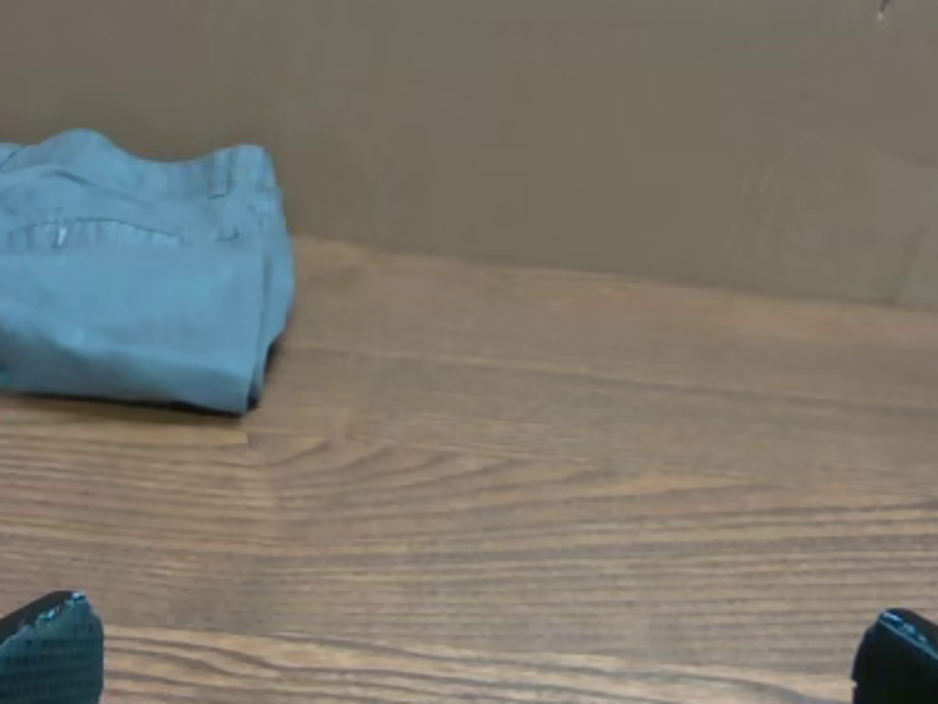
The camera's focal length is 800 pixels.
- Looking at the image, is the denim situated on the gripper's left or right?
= left
